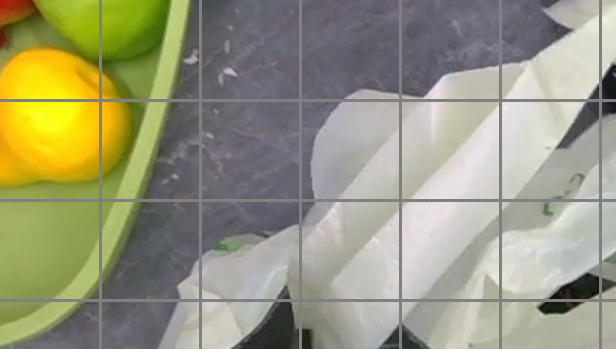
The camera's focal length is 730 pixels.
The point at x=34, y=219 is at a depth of 407 mm.
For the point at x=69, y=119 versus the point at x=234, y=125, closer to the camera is the point at x=69, y=119.
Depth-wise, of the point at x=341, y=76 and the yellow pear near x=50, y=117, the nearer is the yellow pear near x=50, y=117.
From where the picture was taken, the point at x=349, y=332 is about 101 mm away.
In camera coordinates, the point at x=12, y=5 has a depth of 410 mm.
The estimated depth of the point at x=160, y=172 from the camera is 421 mm.
